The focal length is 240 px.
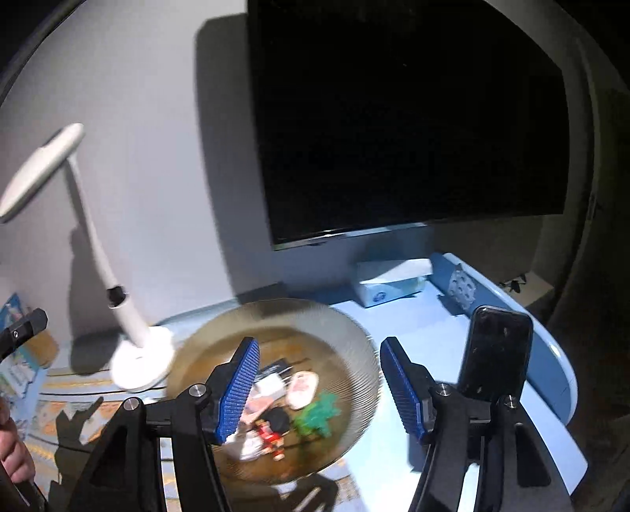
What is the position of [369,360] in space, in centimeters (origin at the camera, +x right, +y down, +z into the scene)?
(6.3, 9.8, 27.6)

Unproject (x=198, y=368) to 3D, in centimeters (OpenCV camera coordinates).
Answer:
(-17.3, 13.0, 30.8)

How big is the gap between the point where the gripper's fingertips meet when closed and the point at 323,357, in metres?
0.242

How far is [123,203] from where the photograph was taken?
305mm

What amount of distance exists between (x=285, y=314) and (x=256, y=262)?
0.123 m

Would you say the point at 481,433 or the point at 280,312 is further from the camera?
the point at 280,312

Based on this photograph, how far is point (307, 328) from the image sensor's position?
379 millimetres

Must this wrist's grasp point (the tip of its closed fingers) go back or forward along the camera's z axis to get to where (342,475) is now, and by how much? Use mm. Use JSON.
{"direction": "forward", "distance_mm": 78}

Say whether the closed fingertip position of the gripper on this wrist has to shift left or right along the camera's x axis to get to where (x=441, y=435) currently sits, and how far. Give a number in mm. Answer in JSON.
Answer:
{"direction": "right", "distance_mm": 34}

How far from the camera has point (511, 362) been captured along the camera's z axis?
17.1cm

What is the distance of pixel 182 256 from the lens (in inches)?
15.36

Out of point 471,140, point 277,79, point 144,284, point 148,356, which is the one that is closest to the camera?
point 277,79

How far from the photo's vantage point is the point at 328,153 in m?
0.272

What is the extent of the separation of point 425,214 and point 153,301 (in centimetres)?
53.0

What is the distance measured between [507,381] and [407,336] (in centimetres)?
21.6

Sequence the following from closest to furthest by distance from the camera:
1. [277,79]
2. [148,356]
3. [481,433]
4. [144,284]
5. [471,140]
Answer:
[481,433] → [277,79] → [471,140] → [148,356] → [144,284]

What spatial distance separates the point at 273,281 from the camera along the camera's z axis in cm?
46.9

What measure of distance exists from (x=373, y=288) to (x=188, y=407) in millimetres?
395

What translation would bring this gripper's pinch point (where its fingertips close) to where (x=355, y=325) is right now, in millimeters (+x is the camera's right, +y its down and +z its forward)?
(50, 24, 182)

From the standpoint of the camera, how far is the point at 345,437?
0.775ft

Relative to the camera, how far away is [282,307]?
0.372 m

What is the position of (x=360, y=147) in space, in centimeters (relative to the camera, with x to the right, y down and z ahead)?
(5.6, -17.0, 27.5)

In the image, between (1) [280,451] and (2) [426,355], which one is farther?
(2) [426,355]

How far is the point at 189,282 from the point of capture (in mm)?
419

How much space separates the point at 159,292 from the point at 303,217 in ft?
1.078

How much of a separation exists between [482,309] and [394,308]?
244 mm

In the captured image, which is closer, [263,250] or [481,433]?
[481,433]
